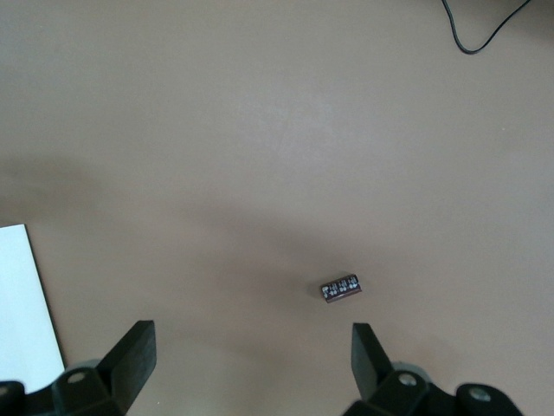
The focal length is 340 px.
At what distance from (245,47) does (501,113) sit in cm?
41.8

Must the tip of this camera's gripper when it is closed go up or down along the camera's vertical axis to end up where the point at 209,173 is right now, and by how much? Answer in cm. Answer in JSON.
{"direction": "up", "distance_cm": 11.9}

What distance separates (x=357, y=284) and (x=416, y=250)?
11.6 centimetres

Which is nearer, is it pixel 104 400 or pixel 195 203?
pixel 104 400

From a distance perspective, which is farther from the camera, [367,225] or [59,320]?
[59,320]

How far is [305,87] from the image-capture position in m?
0.533

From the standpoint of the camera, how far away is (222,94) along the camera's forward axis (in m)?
0.541

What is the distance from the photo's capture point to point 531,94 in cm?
51.8

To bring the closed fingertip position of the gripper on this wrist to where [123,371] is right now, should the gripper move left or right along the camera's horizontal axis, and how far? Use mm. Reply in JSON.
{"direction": "left", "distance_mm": 45}

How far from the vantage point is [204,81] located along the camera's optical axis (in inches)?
21.25

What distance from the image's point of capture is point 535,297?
556 mm

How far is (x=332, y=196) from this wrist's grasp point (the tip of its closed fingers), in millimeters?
409

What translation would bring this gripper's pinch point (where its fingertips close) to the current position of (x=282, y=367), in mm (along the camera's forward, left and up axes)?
(430, -17, -221)

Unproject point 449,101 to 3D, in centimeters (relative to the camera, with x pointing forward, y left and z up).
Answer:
(52.5, -26.9, 17.0)

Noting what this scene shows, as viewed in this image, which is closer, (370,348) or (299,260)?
(370,348)

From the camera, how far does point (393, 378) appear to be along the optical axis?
0.348 feet

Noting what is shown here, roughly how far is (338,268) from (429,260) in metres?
0.152

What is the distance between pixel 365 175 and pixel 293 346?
0.320 meters

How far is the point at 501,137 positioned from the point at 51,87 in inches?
29.10

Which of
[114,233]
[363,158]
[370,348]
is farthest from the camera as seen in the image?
[114,233]

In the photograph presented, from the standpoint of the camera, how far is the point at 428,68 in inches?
20.50

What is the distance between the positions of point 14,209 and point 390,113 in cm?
66.2

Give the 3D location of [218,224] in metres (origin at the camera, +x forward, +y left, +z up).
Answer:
(0.567, 0.102, -0.025)

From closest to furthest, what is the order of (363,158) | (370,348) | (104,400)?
(104,400) < (370,348) < (363,158)

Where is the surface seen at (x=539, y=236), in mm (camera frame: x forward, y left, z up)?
(543, -427, -44)

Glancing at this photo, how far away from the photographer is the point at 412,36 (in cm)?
51.6

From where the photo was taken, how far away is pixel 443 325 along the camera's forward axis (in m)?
0.570
